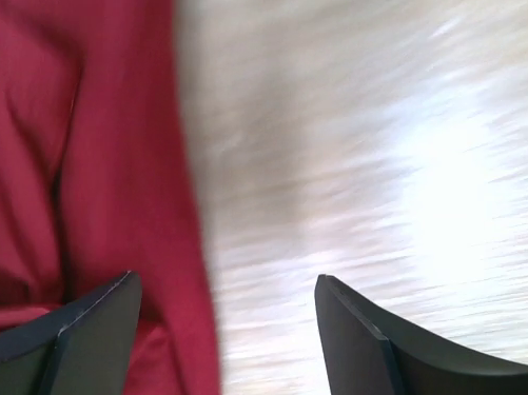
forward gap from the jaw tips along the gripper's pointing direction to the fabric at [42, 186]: 5.7 centimetres
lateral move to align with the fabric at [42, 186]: 8.6 centimetres to the left
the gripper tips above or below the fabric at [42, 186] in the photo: below
